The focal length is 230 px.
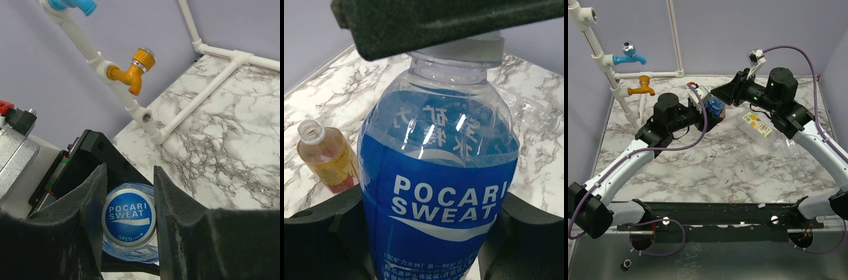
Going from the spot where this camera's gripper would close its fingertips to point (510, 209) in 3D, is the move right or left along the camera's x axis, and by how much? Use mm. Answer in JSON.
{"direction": "right", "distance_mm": 26}

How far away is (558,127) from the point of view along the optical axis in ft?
1.644

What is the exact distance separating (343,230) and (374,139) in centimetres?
3.2

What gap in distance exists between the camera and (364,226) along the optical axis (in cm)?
9.4

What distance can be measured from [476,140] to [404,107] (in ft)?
0.079

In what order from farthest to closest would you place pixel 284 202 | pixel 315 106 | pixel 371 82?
pixel 371 82, pixel 315 106, pixel 284 202

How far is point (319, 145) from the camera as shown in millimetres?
318

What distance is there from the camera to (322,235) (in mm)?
62

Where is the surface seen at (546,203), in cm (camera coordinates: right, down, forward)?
(24.2, 12.5, 43.1)

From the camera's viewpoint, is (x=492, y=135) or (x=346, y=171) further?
(x=346, y=171)

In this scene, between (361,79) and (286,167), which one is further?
(361,79)

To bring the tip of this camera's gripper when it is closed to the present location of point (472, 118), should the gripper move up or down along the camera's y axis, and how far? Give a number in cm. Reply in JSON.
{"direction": "up", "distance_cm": 2.7}

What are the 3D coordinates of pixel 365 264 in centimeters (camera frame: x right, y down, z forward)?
(-2.4, 5.2, 9.6)

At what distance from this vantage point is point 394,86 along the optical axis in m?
0.079

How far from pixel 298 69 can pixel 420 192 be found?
0.648 m

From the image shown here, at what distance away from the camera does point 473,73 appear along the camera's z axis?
0.071 meters

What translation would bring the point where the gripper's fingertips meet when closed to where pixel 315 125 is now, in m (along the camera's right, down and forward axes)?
(-0.149, -0.040, 0.165)

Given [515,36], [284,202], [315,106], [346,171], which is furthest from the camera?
[515,36]

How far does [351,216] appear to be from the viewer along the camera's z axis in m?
0.081

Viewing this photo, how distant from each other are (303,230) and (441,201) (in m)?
0.035

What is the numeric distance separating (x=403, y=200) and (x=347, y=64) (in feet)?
2.139

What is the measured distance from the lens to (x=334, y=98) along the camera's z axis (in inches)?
22.70

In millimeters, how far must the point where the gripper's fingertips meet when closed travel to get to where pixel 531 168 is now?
396

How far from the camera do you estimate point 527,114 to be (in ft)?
1.783

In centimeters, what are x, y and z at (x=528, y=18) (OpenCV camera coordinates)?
(2.3, -2.7, 4.9)

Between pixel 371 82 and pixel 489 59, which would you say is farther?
pixel 371 82
